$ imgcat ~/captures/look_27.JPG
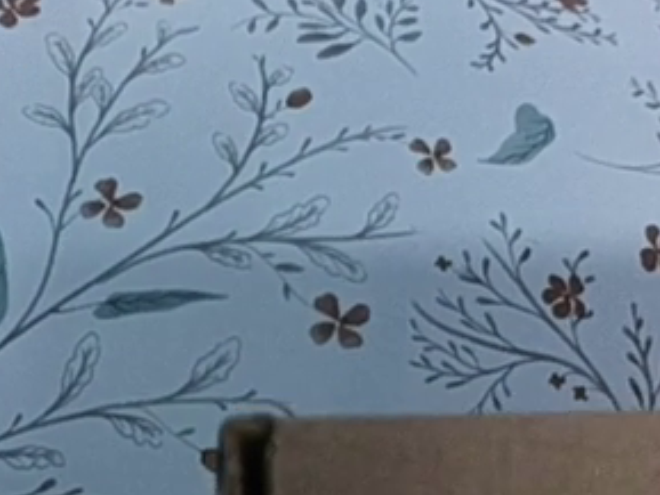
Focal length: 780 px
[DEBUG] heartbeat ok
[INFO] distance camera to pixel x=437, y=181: 20.0 cm
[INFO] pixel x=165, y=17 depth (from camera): 21.6 cm
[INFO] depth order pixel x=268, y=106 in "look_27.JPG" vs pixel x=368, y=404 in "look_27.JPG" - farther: pixel x=268, y=106 in "look_27.JPG"
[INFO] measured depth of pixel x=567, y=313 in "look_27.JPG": 18.6 cm
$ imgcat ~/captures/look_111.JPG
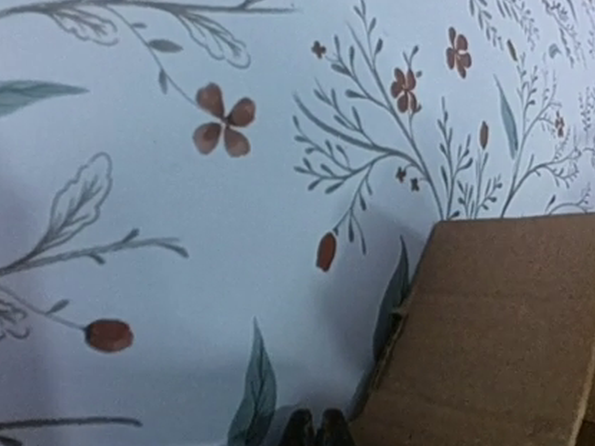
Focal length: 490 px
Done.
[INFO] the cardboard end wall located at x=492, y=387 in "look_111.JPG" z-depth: 8.6 cm
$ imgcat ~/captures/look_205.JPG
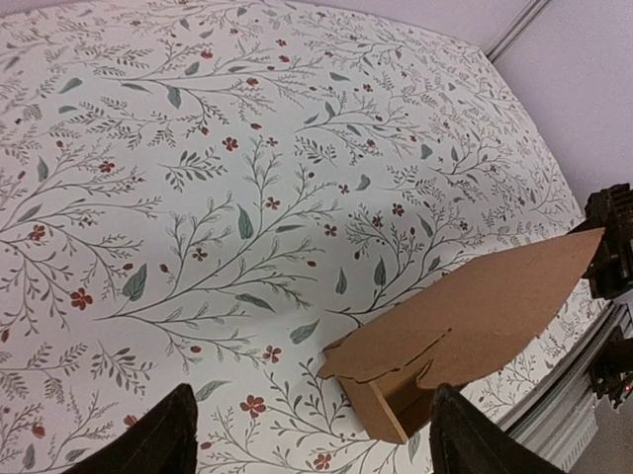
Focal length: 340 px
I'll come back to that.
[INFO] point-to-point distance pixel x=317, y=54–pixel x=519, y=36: 64.2 cm
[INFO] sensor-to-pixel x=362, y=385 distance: 23.2 cm
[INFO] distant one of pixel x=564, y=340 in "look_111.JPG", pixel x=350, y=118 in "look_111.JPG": pixel x=350, y=118 in "look_111.JPG"
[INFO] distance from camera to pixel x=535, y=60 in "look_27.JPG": 22.6 cm
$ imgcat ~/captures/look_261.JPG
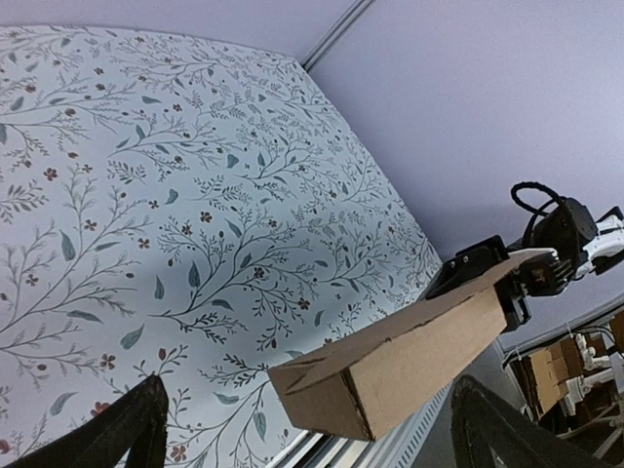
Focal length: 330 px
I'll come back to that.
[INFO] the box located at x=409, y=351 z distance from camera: 18.0 cm
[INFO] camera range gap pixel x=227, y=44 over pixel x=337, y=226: 10.9 cm
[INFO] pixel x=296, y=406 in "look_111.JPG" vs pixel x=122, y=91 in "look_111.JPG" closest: pixel x=122, y=91 in "look_111.JPG"
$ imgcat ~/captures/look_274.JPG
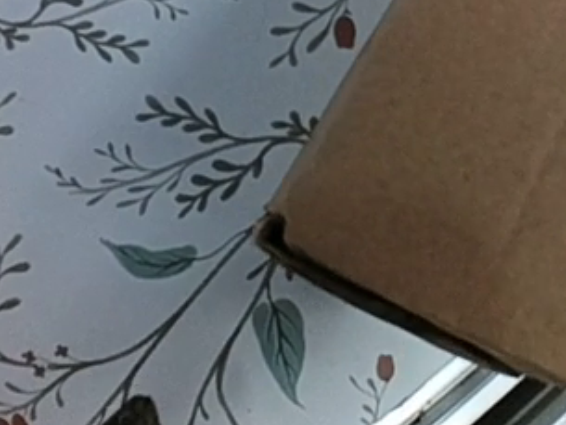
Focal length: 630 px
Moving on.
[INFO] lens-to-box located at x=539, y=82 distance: 9.2 cm
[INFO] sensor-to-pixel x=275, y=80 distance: 18.7 cm
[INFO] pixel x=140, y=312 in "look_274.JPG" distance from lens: 18.6 cm
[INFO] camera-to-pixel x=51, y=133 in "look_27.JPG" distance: 19.3 cm
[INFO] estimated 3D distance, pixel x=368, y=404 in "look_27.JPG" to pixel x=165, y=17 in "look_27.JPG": 12.5 cm
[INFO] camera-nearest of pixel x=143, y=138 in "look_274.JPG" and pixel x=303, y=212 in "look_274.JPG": pixel x=303, y=212 in "look_274.JPG"
